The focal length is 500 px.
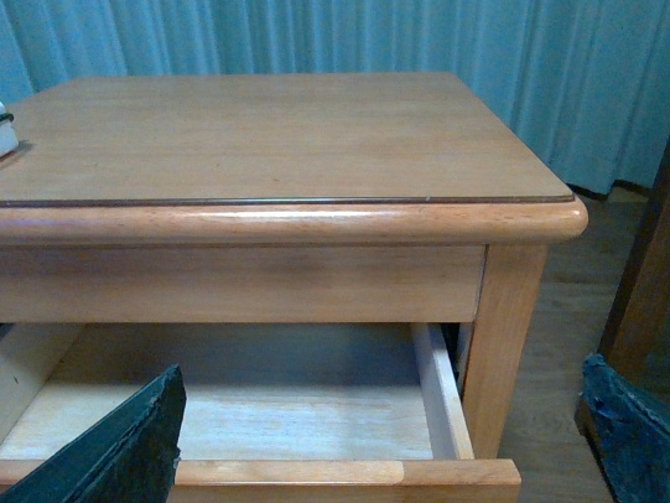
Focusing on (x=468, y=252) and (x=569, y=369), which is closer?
(x=468, y=252)

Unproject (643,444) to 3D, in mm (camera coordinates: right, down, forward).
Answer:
(52, 32, 81)

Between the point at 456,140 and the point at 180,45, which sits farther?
the point at 180,45

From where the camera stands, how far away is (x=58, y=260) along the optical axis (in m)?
0.301

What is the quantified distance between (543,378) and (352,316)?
56.3cm

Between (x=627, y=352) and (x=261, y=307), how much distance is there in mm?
517

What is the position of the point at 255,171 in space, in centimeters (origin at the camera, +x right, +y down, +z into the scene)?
(-5.2, -5.2, 32.6)

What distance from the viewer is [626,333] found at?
0.596 meters

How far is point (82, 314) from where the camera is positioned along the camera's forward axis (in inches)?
12.72

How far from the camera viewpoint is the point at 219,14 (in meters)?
1.073

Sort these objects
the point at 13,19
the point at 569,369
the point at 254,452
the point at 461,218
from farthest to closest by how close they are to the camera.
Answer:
the point at 13,19 > the point at 569,369 > the point at 254,452 > the point at 461,218

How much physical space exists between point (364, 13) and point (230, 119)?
0.744 metres

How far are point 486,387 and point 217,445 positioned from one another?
207 millimetres

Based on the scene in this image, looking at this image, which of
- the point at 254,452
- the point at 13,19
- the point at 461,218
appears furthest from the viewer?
the point at 13,19

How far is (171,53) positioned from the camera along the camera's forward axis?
110.7 cm

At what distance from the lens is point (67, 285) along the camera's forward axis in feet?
1.019

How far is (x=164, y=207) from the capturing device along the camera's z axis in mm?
284

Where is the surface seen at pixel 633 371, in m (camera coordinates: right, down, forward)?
(0.387, 0.155, 0.627)

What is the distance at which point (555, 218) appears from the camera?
277mm

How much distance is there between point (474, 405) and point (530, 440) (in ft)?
1.237

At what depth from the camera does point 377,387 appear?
0.420 metres

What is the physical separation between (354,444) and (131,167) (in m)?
0.257

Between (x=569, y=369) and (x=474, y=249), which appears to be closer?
(x=474, y=249)
